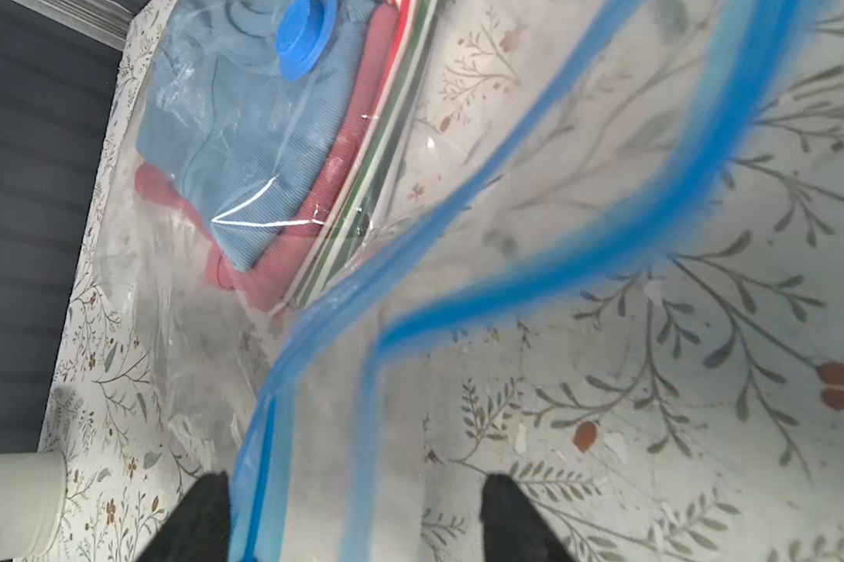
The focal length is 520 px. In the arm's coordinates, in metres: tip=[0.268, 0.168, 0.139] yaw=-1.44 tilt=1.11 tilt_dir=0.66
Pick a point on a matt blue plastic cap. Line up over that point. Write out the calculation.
Matt blue plastic cap: pixel (307, 27)
Spot straight below the gripper: (631, 487)
Error right in the image ≈ -0.100 m
Error up in the image ≈ 0.205 m
Image right, in the arm's axes = (cos(yaw), sin(yaw)) = (cos(-1.44), sin(-1.44)) = (0.130, -0.991)
Image up, in the arm's axes = (-sin(yaw), cos(yaw)) = (0.991, 0.130)
Move = error right × image right + error up × image up = -0.100 × (0.130, -0.991) + 0.205 × (0.991, 0.130) = (0.190, 0.126) m
Target = tip + move = (0.268, 0.168) + (0.190, 0.126) = (0.458, 0.294) m
Length of the move = √(0.190² + 0.126²) = 0.228 m
Lined up to begin with (within 0.02 m)? 0.228 ≥ 0.02, so no
